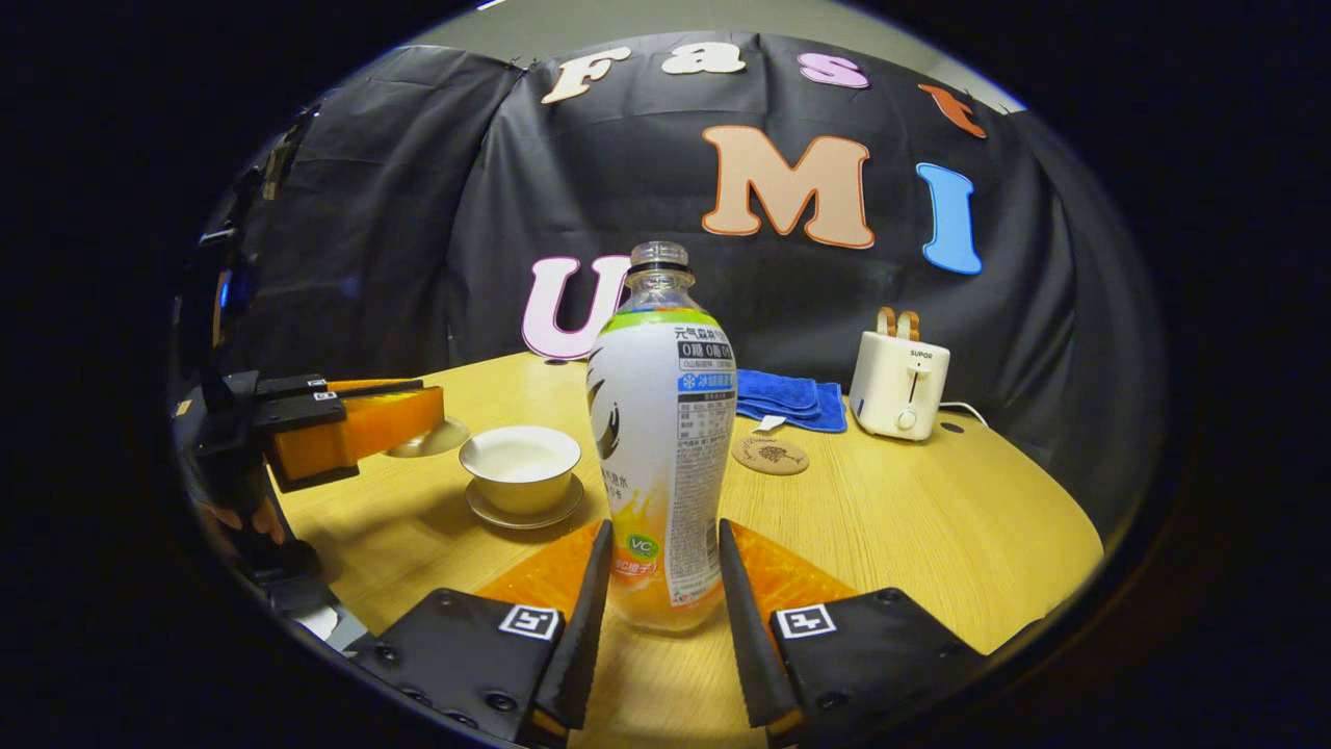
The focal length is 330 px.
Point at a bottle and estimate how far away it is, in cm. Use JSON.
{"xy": [662, 378], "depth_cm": 9.6}
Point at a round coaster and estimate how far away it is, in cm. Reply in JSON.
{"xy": [764, 454], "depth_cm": 37.6}
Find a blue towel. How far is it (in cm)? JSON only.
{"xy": [829, 422], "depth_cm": 47.5}
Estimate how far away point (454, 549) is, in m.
0.175
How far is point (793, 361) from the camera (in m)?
0.678
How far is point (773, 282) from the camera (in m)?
0.640
